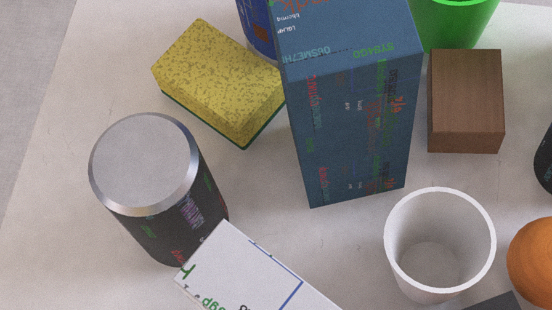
Query: Does the cup at <438, 243> lie farther from the camera than the can at <156, 185>? True or false?
Result: true
Query: depth of pixel <473, 232>
[meters] Round it.
Result: 0.48 metres
Query: Distance of pixel <416, 87> from the lens? [meters] Round it.
Result: 0.41 metres
Query: Give me the direct distance from the sponge at <220, 83> to the block at <465, 101>. [meters] Round it.
Result: 0.17 metres
Query: What's the straight distance from pixel <473, 232> over to the cup at <438, 243>? [meters] Round it.
Result: 0.05 metres
